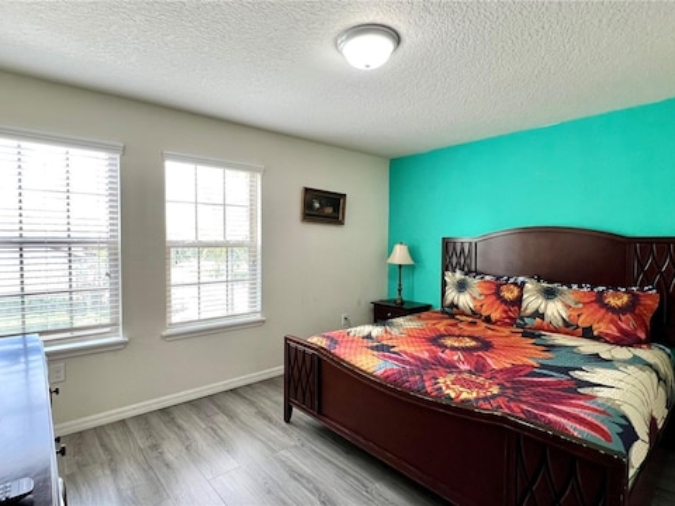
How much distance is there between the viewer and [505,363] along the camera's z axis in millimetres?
2162

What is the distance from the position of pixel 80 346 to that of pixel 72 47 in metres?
1.87

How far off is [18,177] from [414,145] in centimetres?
339

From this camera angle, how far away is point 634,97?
2.71 m

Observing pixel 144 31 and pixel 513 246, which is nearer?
pixel 144 31

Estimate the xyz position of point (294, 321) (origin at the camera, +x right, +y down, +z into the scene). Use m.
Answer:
(-0.44, 0.70, 3.85)

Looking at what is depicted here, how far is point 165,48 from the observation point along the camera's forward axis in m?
2.04

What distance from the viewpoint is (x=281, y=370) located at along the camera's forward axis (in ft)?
12.3

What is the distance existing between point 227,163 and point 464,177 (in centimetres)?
241

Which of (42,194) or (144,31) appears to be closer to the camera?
(144,31)

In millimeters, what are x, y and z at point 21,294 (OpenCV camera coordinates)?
(-2057, 271, 2414)

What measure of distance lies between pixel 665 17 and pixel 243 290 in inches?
131

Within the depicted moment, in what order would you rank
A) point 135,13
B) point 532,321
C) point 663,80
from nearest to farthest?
1. point 135,13
2. point 663,80
3. point 532,321

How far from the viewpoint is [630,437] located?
1493 mm

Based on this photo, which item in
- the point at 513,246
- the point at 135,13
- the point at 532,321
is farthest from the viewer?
the point at 513,246

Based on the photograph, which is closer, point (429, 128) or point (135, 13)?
point (135, 13)

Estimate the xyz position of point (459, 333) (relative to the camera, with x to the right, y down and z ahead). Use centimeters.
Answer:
(90, 60, 280)

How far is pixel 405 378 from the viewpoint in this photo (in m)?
1.99

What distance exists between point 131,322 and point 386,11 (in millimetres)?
2648

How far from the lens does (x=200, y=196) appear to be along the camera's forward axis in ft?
10.5

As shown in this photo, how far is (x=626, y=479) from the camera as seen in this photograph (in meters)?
1.30

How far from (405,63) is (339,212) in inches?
83.2

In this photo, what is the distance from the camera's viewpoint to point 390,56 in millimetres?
2121
